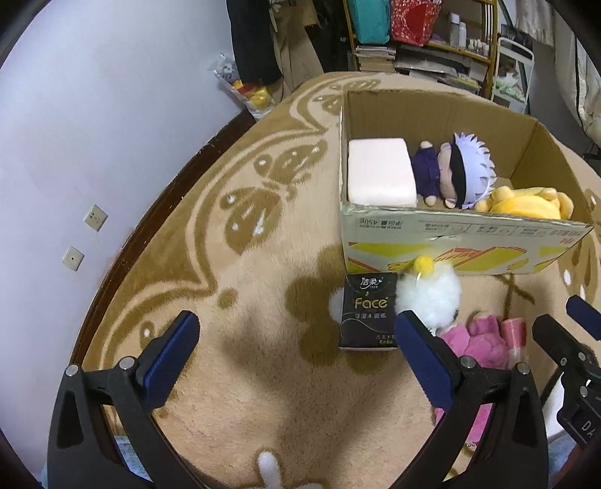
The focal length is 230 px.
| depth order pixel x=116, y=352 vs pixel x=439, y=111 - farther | Pixel x=116, y=352 |
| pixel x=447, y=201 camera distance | 21.5 cm |
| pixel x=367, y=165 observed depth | 16.3 cm |
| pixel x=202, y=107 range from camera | 92.8 cm |
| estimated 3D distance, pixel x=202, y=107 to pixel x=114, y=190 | 57.5 cm |
